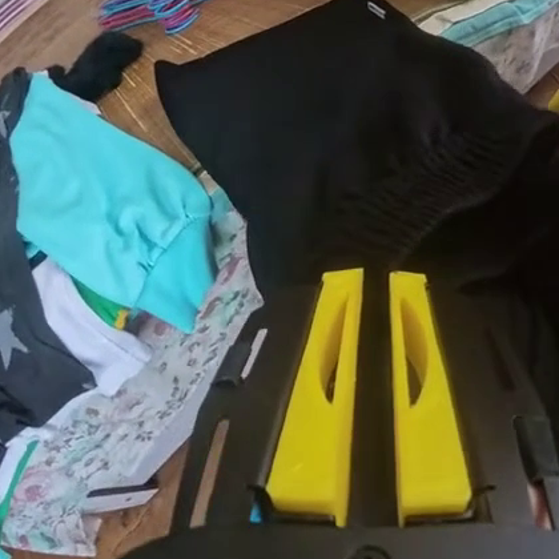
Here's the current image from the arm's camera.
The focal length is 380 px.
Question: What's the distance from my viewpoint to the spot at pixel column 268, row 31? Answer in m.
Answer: Roughly 0.515 m from the viewpoint.

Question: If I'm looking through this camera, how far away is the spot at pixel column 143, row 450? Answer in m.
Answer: Looks like 0.649 m.

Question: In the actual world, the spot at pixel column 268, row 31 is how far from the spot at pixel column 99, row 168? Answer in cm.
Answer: Roughly 31.9 cm.

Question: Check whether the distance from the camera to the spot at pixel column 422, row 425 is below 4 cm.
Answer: No

